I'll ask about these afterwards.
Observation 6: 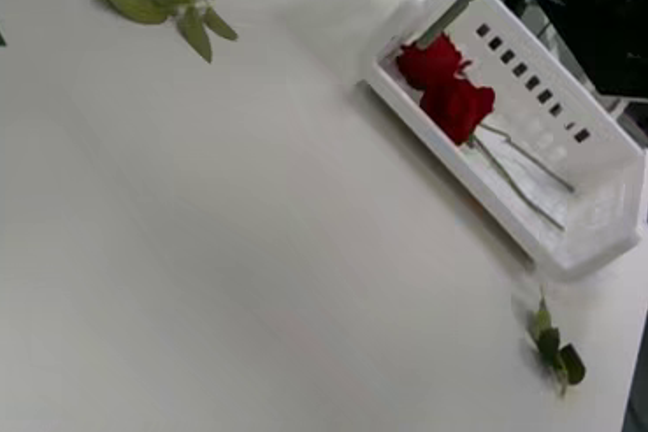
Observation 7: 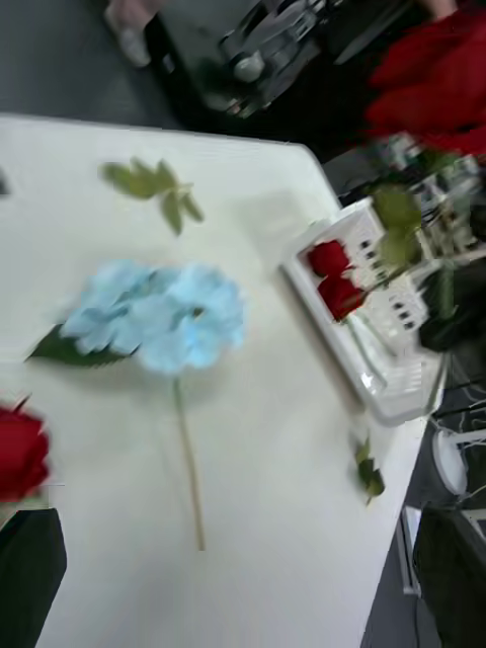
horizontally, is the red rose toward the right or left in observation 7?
left

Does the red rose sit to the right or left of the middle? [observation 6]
right

